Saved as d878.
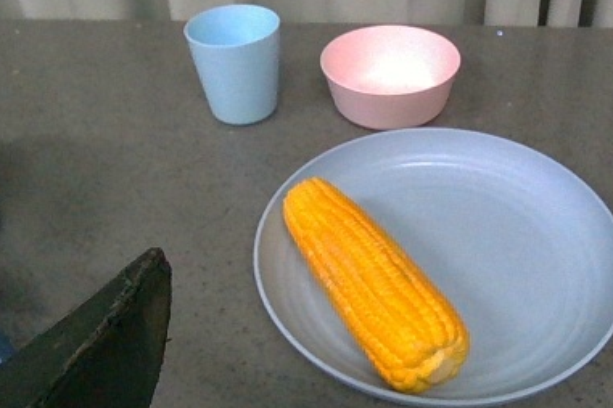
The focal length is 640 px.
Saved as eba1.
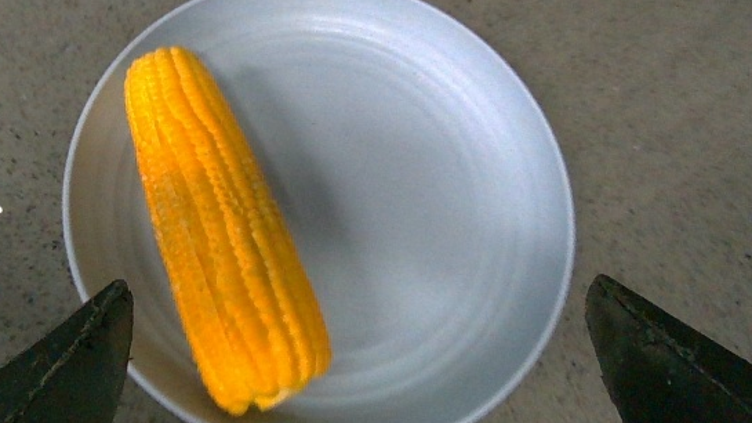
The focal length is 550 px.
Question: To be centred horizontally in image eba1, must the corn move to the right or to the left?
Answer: right

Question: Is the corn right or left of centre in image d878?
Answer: right

